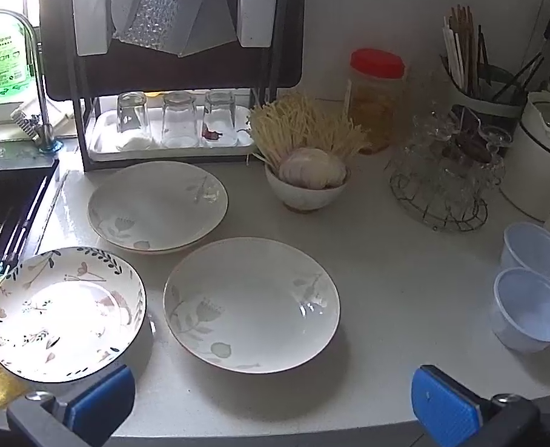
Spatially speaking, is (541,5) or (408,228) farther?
(541,5)

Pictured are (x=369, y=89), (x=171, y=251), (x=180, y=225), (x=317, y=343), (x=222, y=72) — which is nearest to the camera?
(x=317, y=343)

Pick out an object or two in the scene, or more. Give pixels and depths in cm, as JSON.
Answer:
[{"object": "plain-rimmed plate", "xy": [251, 303], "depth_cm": 50.2}, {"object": "garlic bowl", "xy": [309, 182], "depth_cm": 58.2}, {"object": "dish rack", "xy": [178, 66], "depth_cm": 64.4}, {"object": "white counter", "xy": [384, 272], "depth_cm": 57.3}, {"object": "leaf-rimmed plate", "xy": [65, 314], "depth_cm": 46.3}]

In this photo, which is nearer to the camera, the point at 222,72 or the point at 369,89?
the point at 222,72

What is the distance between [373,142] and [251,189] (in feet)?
0.843

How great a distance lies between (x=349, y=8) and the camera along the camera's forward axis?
0.716 meters

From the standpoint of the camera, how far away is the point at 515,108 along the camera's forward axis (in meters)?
0.735

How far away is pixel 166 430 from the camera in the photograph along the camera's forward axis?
382mm

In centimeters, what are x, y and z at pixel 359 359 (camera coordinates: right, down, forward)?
(9.1, 14.5, 46.7)

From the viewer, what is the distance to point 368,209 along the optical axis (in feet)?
2.194

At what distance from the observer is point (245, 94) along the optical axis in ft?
2.411

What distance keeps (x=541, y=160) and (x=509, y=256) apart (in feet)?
0.687

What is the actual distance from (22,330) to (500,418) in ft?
1.600

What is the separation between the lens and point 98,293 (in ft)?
1.613

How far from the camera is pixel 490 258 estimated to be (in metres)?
0.621

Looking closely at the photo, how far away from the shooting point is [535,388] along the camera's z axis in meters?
0.452

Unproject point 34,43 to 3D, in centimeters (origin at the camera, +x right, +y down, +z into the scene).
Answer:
(-36.8, -28.6, 59.3)

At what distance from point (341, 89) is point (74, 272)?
0.569 metres
